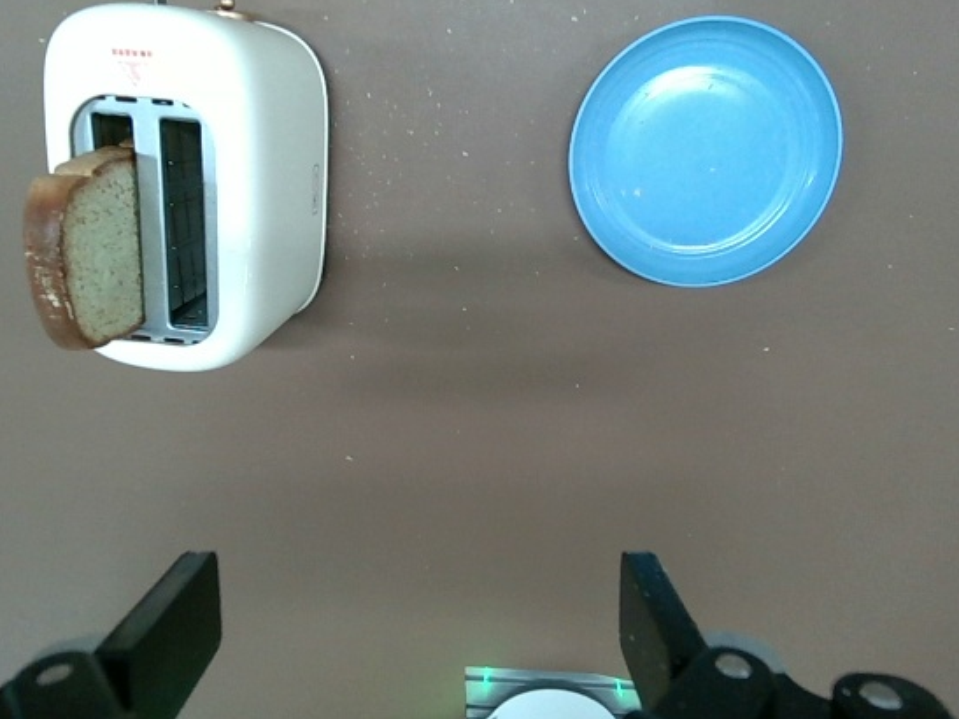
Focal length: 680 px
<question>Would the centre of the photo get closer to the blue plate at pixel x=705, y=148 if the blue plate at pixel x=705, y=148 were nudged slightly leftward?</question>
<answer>yes</answer>
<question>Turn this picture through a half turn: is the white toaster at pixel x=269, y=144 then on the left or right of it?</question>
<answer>right</answer>
